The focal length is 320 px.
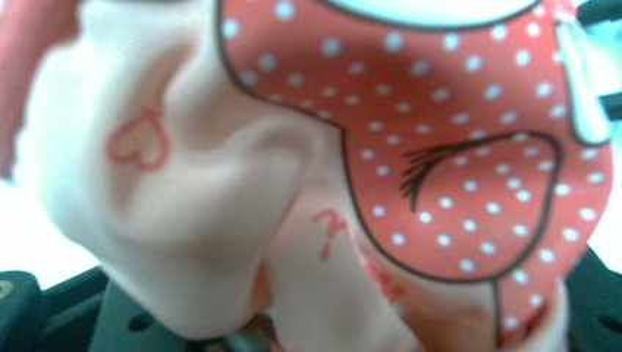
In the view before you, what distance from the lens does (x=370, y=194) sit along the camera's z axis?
0.195 ft

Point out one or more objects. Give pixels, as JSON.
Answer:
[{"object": "glove", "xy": [308, 167]}]

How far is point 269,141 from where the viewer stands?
55 mm

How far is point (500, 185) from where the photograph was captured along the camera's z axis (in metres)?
0.06
